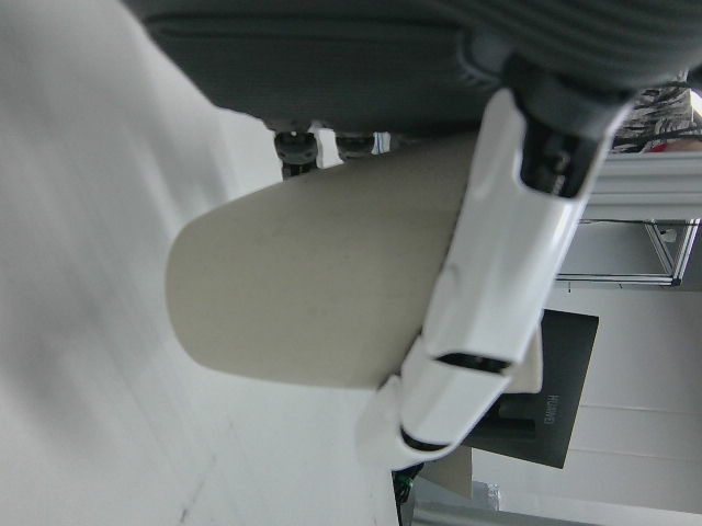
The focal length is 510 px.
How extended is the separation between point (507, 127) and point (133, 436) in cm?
23.0

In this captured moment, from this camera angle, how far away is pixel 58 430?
0.195m

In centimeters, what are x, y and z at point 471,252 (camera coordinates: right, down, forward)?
(1.9, -0.1, 8.2)

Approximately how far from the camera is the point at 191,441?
284mm

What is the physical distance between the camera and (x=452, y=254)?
0.087 m

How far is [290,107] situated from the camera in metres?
0.088

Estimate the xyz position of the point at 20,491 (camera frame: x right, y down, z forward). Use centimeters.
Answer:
(-11.8, 8.2, 18.0)

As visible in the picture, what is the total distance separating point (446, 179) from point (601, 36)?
54mm

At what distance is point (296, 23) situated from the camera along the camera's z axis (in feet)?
0.226

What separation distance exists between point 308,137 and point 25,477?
15.8 centimetres

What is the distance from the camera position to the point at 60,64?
0.191 m

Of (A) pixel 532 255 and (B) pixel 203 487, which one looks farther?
(B) pixel 203 487

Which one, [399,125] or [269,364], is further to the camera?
[269,364]

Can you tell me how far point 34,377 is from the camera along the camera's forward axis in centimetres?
18.4

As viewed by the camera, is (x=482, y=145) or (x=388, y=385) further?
(x=388, y=385)

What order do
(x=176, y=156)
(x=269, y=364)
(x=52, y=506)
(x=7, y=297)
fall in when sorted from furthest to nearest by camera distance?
(x=176, y=156) → (x=52, y=506) → (x=7, y=297) → (x=269, y=364)

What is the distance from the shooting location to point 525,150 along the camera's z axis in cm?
7.1

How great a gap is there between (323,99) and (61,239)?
0.154 meters

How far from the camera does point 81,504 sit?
208 millimetres

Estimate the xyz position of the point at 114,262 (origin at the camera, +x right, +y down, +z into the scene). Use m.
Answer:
(-0.104, 0.001, 0.222)

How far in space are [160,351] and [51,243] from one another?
8.5cm

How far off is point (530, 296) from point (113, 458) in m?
0.213

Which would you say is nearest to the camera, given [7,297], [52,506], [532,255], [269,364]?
[532,255]
